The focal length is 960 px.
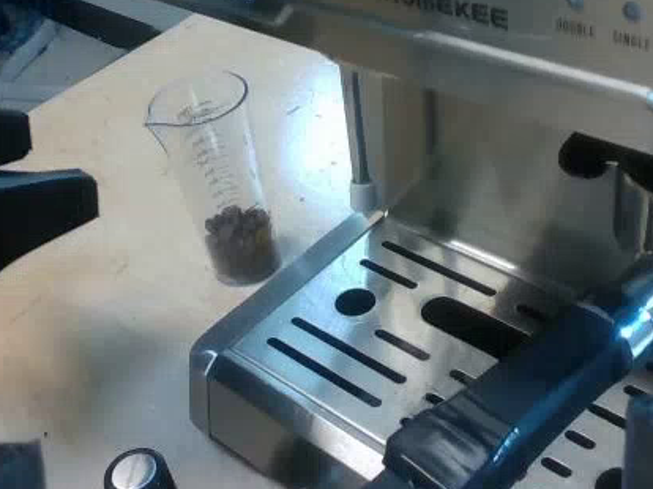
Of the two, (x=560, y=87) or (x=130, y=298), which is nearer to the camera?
(x=560, y=87)

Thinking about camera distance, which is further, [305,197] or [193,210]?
[305,197]

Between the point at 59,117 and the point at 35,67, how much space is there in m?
1.707

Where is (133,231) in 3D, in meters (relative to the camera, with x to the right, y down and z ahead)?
(-0.122, -0.008, 0.607)

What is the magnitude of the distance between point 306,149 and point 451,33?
1.384 feet

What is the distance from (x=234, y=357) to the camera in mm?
427

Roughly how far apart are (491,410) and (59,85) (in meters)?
2.132

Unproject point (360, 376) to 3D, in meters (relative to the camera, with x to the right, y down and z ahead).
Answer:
(0.014, 0.056, 0.407)

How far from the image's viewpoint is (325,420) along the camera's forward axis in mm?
391

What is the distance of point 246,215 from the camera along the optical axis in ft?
1.720

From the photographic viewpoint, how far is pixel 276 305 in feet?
1.477

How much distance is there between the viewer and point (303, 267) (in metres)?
0.472

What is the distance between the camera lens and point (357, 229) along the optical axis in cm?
48.7

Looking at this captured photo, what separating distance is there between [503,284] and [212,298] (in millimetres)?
182

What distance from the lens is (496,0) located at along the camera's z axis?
215 mm

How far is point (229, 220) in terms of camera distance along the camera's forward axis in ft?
1.709

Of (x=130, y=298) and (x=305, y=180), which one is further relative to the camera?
(x=305, y=180)
